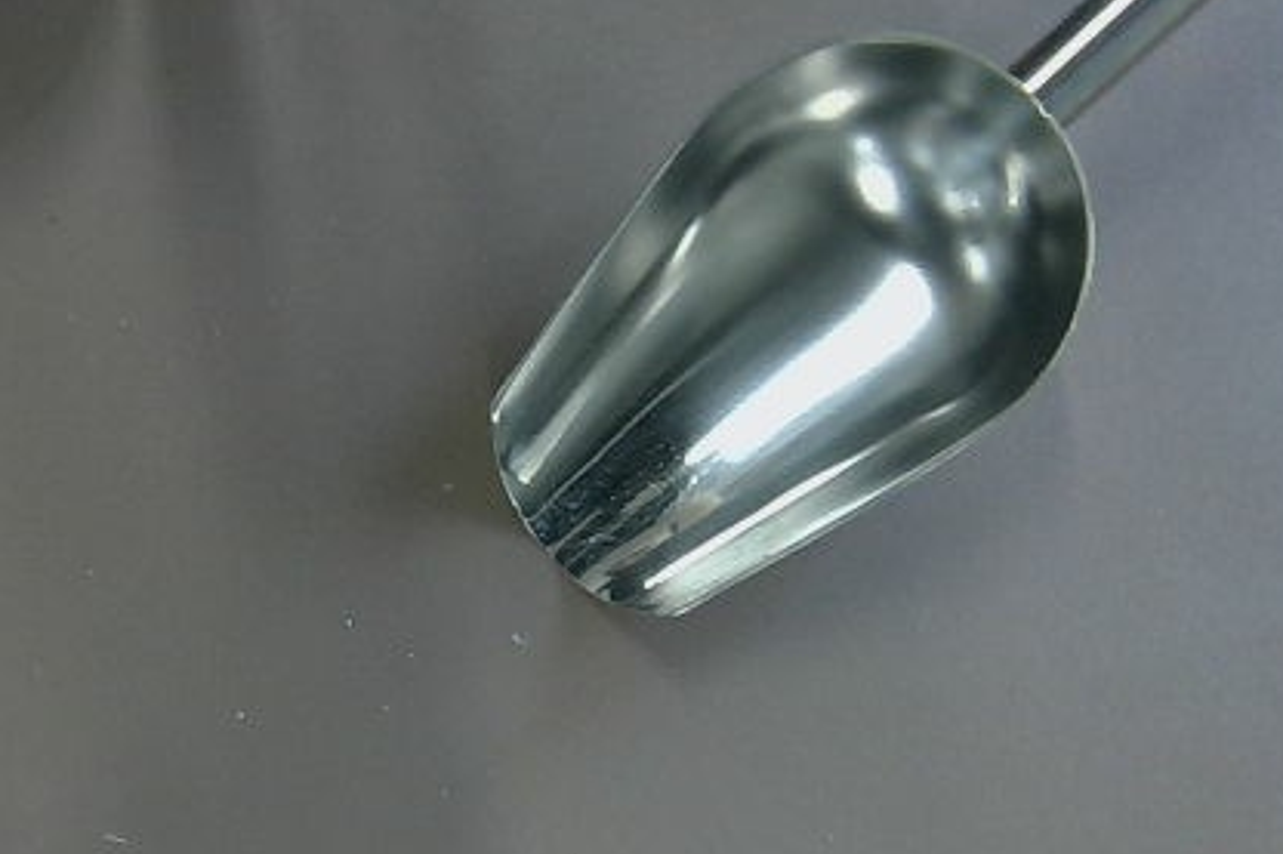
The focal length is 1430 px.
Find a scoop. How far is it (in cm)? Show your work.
Position in the image: (846, 275)
Edge pixels: (797, 59), (1068, 329)
Apparent size = √((1068 − 797)² + (329 − 59)²) = 383 px
Real size ≈ 8.5 cm
Depth = focal length × real size / apparent size = 1430 × 8.5 / 383 = 31.7 cm
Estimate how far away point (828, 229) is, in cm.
33.0
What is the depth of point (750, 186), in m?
0.329
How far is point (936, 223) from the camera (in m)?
0.326
